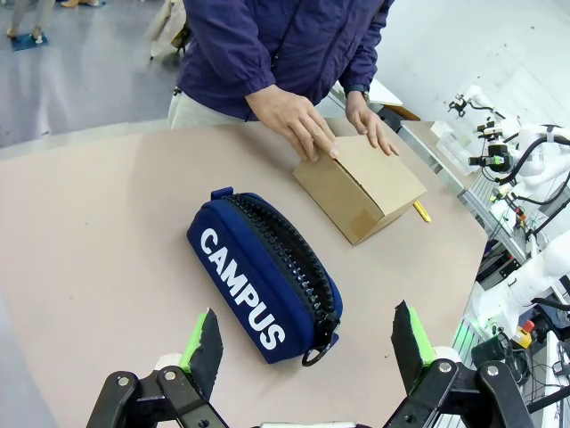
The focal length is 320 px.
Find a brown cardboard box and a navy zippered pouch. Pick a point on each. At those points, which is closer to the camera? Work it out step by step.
Brown cardboard box: at (362, 189), depth ≈ 51.8 cm
Navy zippered pouch: at (268, 274), depth ≈ 32.2 cm
Compare the depths: 32.2 < 51.8
Answer: navy zippered pouch
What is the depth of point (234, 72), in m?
0.51
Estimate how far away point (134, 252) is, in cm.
35.3
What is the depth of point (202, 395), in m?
0.10
